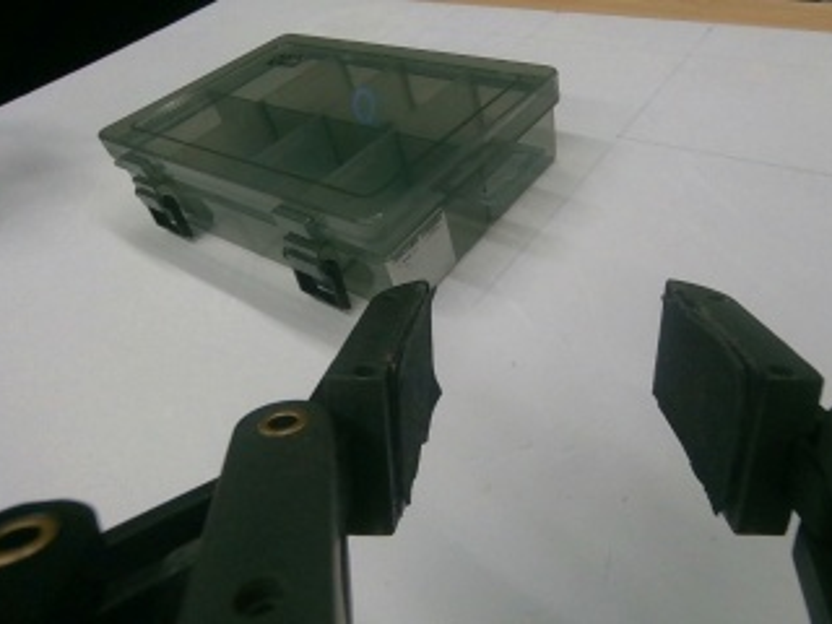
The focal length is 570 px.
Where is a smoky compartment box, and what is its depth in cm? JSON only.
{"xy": [373, 198], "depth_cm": 20.3}
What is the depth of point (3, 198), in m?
0.354
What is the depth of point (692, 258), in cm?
23.1
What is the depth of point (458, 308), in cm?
23.0
